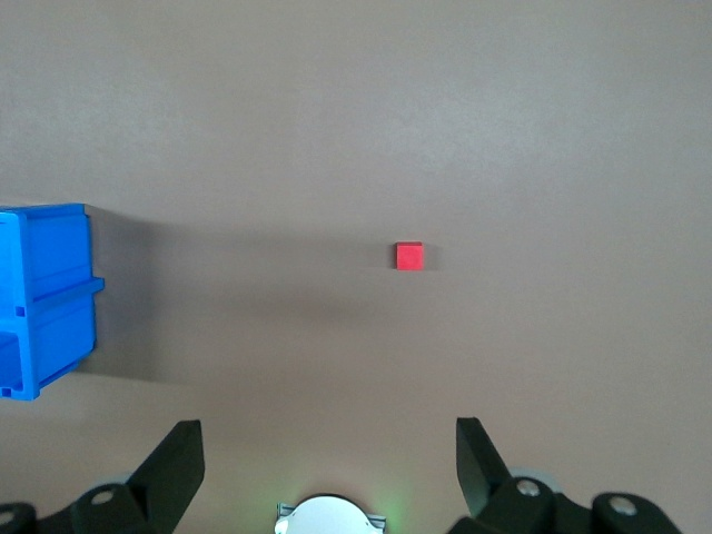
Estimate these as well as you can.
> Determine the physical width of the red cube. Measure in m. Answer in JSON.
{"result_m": 0.038}
